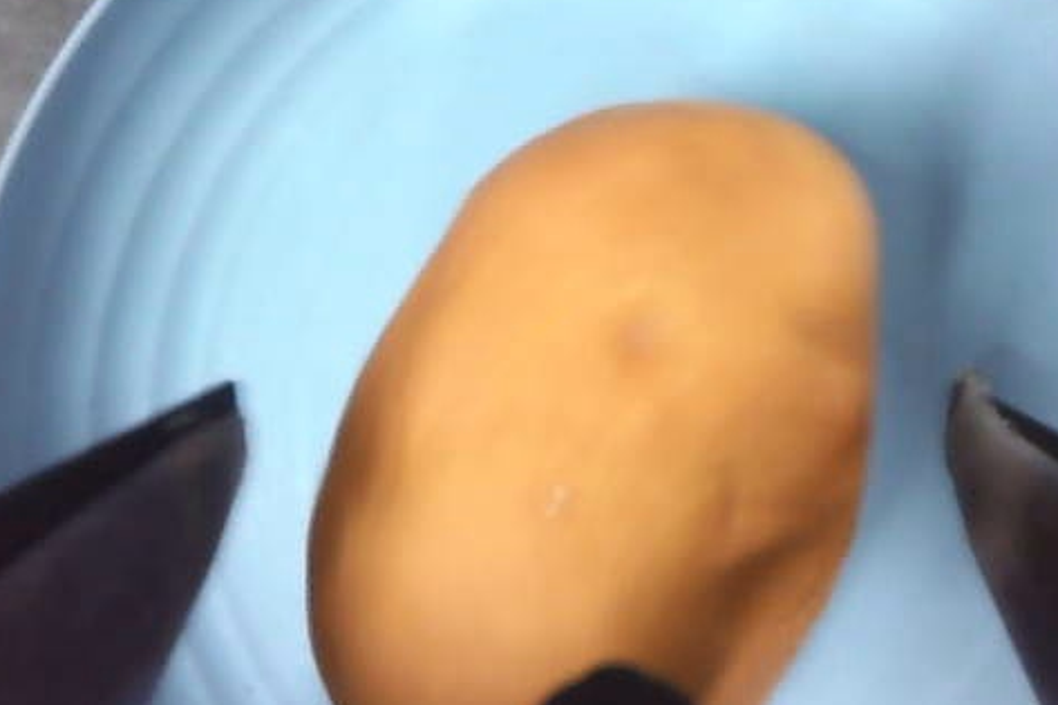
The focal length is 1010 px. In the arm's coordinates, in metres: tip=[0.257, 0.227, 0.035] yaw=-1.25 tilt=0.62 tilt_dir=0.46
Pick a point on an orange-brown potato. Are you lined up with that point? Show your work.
Orange-brown potato: pixel (627, 330)
Where the gripper would land if it went straight down: (598, 408)
Offset right in the image ≈ 0.006 m
Offset up in the image ≈ 0.006 m
Image right, in the arm's axes = (cos(yaw), sin(yaw)) = (cos(-1.25), sin(-1.25)) = (0.315, -0.949)
Image up, in the arm's axes = (-sin(yaw), cos(yaw)) = (0.949, 0.315)
Move = offset right · image right + offset up · image up = 0.006 · (0.315, -0.949) + 0.006 · (0.949, 0.315) = (0.008, -0.004) m
Target = tip + move = (0.257, 0.227) + (0.008, -0.004) = (0.265, 0.223) m
Length of the move = √(0.008² + (-0.004)²) = 0.009 m
Lined up (within 0.02 m)? 0.009 < 0.02, so yes
